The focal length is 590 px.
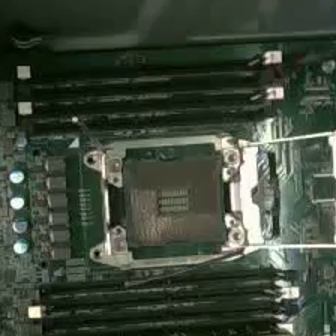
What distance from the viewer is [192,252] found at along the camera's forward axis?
1.168ft

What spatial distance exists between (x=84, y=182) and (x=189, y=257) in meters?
0.077

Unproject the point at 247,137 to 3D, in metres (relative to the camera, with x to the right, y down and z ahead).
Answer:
(0.046, -0.017, 0.366)

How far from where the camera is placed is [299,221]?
37.0 cm

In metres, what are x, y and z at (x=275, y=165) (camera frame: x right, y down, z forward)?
(0.062, -0.001, 0.370)

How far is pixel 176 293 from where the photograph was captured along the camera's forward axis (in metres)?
0.352

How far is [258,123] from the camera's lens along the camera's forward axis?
14.48 inches

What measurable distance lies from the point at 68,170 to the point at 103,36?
7.8 cm

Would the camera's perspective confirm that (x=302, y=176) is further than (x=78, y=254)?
Yes

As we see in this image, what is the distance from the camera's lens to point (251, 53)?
0.371 meters

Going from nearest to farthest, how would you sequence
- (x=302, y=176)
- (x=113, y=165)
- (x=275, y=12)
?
(x=275, y=12) → (x=113, y=165) → (x=302, y=176)

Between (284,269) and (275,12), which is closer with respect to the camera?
(275,12)

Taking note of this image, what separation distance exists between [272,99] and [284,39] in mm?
40

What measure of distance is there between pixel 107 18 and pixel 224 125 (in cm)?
9.8

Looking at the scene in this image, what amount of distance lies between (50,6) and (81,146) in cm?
9.3

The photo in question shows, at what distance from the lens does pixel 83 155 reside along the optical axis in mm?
348

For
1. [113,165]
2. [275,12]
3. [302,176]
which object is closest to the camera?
[275,12]

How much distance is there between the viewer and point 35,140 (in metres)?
0.344

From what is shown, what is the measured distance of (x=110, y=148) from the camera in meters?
0.351

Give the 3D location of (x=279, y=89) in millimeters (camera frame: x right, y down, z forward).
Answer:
(61, -44, 355)

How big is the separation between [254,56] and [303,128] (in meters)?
0.052

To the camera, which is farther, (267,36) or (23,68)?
(267,36)

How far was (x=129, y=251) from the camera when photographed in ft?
1.145
